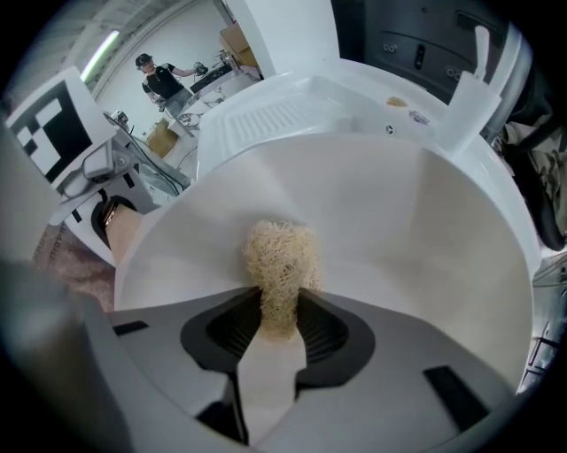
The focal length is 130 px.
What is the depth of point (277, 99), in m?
0.302
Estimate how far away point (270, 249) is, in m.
0.097
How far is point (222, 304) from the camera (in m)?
0.072
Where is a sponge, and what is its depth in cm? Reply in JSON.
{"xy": [280, 252], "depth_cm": 9.7}
